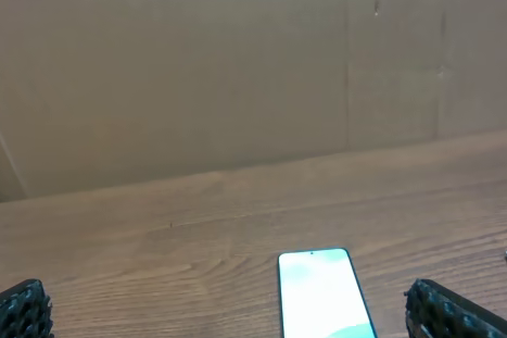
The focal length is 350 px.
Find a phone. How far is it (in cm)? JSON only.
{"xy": [329, 335], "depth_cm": 28.9}
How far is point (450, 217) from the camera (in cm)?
40.7
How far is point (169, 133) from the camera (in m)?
0.642
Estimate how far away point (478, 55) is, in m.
0.544
